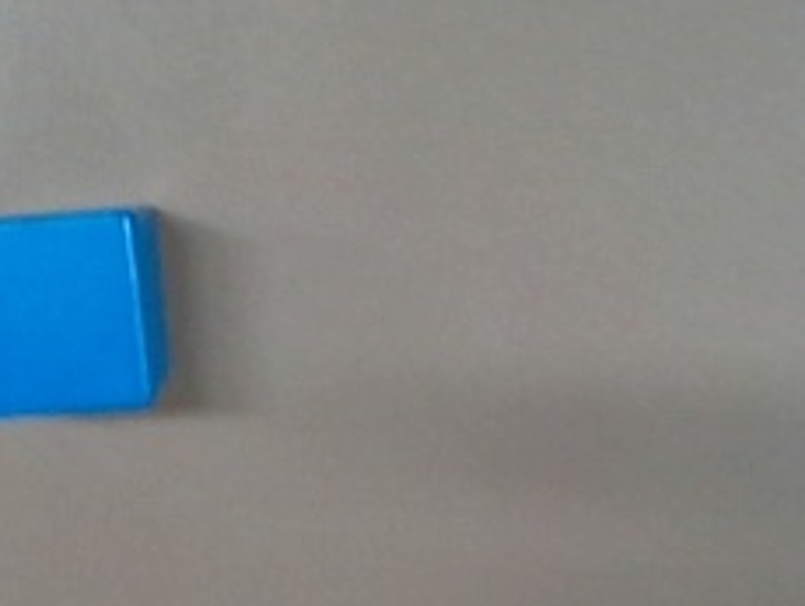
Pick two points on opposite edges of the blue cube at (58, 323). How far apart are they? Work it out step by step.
True span ≈ 5.0 cm
Endpoints: (51, 215), (65, 414)
Span in pixels = √((65 − 51)² + (414 − 215)²) = 199 px
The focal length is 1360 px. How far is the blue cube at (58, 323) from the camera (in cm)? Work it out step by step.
Distance = focal length × true span / span in pixels = 1360 × 5.0 / 199 = 34.2 cm
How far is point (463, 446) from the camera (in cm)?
39.5
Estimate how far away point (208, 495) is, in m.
0.40
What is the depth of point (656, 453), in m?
0.40
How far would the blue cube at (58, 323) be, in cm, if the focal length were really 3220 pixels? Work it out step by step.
Distance = focal length × true span / span in pixels = 3220 × 5.0 / 199 = 80.9 cm
